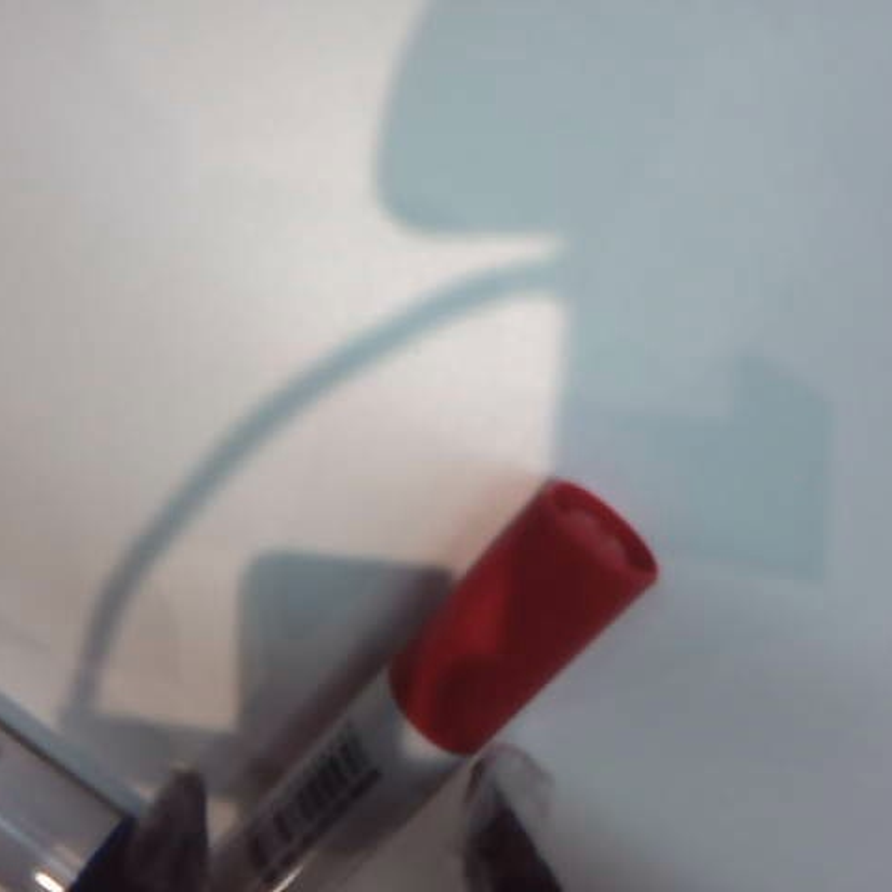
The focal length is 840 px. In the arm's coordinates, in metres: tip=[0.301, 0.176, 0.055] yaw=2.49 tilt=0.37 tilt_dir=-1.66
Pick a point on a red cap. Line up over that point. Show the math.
Red cap: at (569, 565)
Where the gripper would land: (350, 749)
Offset right in the picture ≈ 0.024 m
Offset up in the picture ≈ 0.025 m
Picture right, in the arm's axes = (cos(yaw), sin(yaw)) = (cos(2.49), sin(2.49)) = (-0.795, 0.606)
Picture up, in the arm's axes = (-sin(yaw), cos(yaw)) = (-0.606, -0.795)
Move = offset right × picture right + offset up × picture up = 0.024 × (-0.795, 0.606) + 0.025 × (-0.606, -0.795) = (-0.034, -0.005) m
Target = tip + move = (0.301, 0.176) + (-0.034, -0.005) = (0.267, 0.171) m
Length of the move = √((-0.034)² + (-0.005)²) = 0.034 m
Already lined up (within 0.02 m)? 0.034 ≥ 0.02, so no
